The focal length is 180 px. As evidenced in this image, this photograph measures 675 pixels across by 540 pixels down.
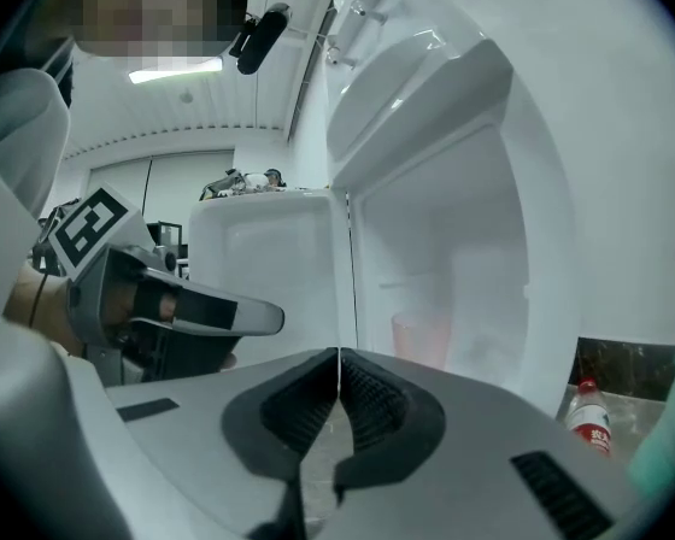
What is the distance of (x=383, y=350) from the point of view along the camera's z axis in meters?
0.318

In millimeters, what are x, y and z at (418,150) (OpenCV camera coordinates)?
(90, -133, 167)

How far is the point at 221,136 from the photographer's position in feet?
8.206

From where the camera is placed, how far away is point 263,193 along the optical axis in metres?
0.301

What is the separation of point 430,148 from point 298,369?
0.223m

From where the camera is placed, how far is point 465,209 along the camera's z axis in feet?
0.881

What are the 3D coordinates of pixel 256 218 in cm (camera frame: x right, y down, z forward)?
(-15.7, -9.7, 32.6)

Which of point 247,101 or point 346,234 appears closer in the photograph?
point 346,234

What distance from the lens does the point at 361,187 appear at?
287 millimetres

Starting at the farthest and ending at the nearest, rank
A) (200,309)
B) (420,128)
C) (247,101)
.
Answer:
(247,101)
(420,128)
(200,309)

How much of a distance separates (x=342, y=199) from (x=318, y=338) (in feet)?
0.880

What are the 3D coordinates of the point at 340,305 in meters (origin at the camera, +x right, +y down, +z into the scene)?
(0.005, 0.063, 0.318)

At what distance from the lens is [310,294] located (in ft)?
1.132

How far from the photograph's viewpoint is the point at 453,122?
0.389 ft

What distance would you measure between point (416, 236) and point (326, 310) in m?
0.230

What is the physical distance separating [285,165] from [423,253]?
3186 mm

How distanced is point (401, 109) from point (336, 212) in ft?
0.670

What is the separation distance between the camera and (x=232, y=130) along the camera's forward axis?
2554mm

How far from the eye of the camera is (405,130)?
0.155m

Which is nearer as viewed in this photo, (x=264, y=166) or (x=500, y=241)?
(x=500, y=241)

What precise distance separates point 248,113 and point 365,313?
3680 millimetres

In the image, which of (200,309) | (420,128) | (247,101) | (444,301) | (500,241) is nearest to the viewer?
(200,309)

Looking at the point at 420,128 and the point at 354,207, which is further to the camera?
the point at 354,207
